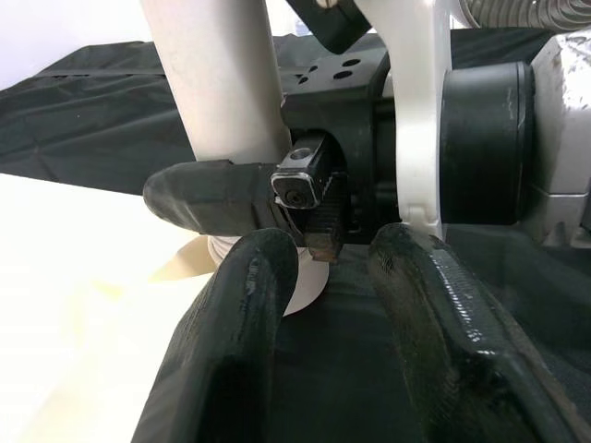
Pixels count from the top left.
Q1. What's the depth of the surface at (x=209, y=317) in this frame in centimetres? No need to be exact.
A1. Around 6 cm.

Q2. What's the depth of the surface at (x=277, y=301) in this frame in centimetres? No need to be exact.
A2. Around 8 cm.

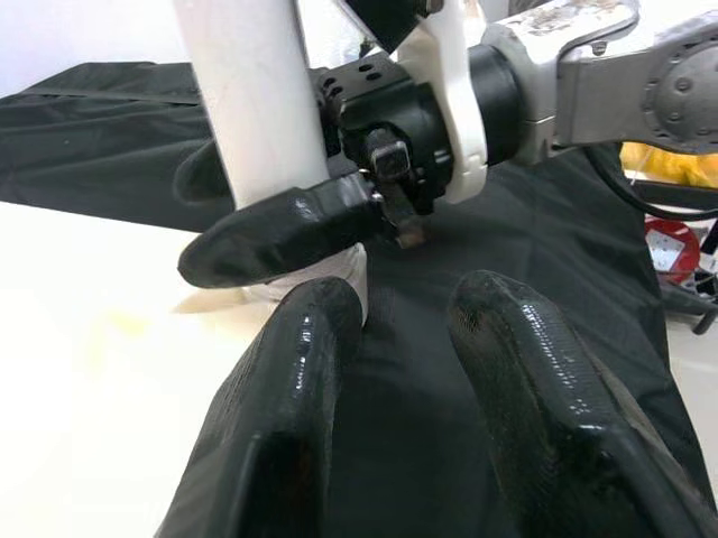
Q3. What's the depth of the surface at (x=662, y=372) in this frame in centimetres? No need to be exact.
A3. Around 19 cm.

Q4. What's the depth of the surface at (x=265, y=355) in this frame in centimetres? No need to be exact.
A4. Around 7 cm.

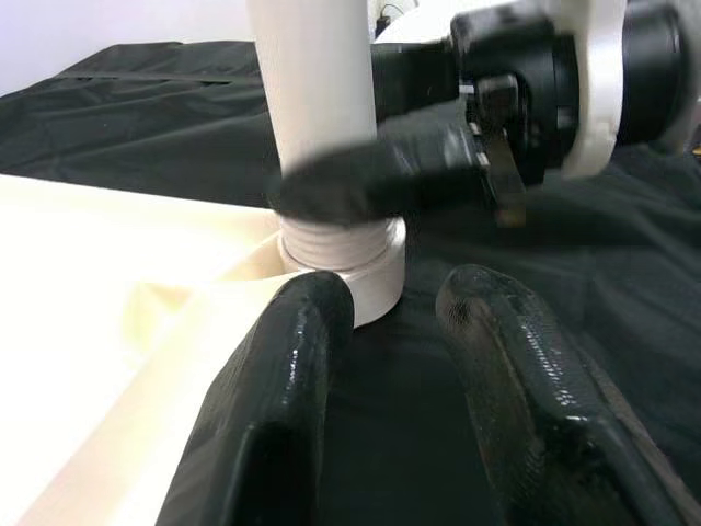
Q5. What's the depth of the surface at (x=425, y=61) in this frame in centimetres? No need to be exact.
A5. Around 15 cm.

Q6. What's the depth of the surface at (x=112, y=91) in this frame in centimetres? No need to be exact.
A6. Around 49 cm.

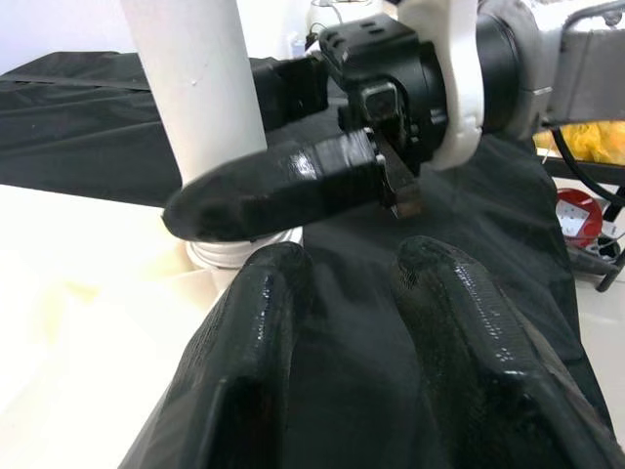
Q7. What's the depth of the surface at (x=259, y=313) in this frame in centimetres? No need to be exact.
A7. Around 7 cm.

Q8. What's the depth of the surface at (x=349, y=42) in this frame in centimetres? No need to be exact.
A8. Around 13 cm.

